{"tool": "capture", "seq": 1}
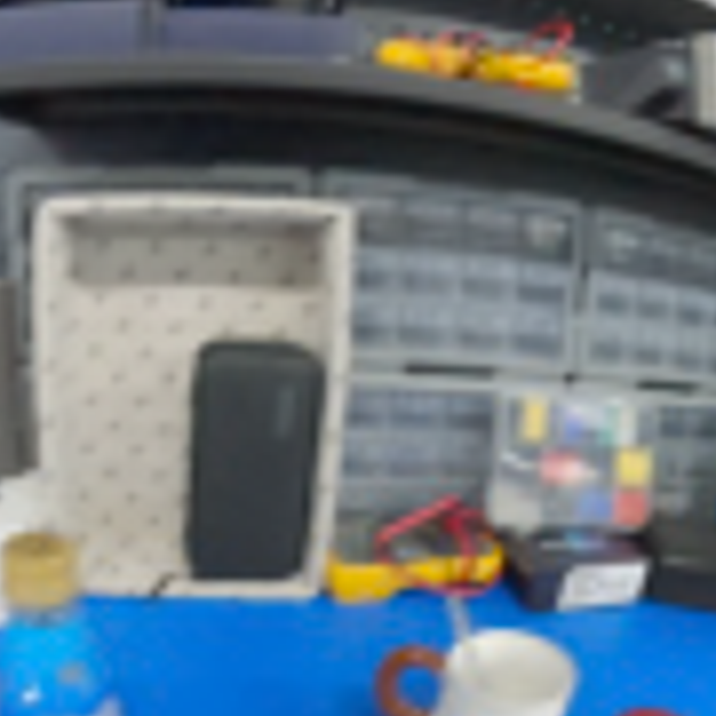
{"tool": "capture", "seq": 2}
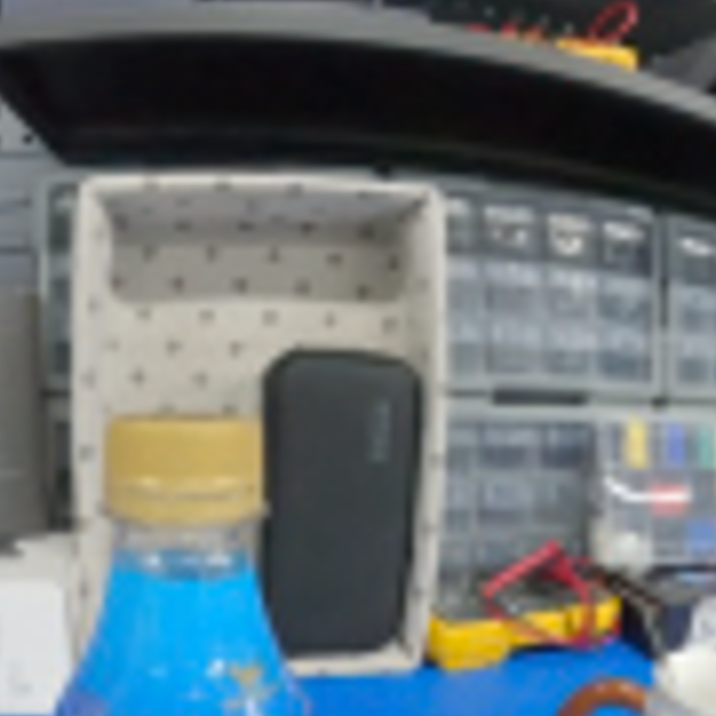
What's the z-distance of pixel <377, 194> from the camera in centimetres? 47.9 centimetres
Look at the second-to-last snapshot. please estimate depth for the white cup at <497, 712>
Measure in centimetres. 35.5 centimetres
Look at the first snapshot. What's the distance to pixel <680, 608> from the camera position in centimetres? 65.7 centimetres
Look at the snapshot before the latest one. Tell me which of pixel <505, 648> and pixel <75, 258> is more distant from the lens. Pixel <75, 258>
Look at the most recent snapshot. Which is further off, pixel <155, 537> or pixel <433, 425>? Pixel <433, 425>
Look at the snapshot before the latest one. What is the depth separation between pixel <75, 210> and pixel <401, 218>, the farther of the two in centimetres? 14.6 centimetres
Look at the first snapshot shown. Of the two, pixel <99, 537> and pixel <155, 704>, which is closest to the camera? Pixel <155, 704>
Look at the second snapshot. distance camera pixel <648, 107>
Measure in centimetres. 50.3 centimetres
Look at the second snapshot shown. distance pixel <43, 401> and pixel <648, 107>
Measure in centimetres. 53.6 centimetres
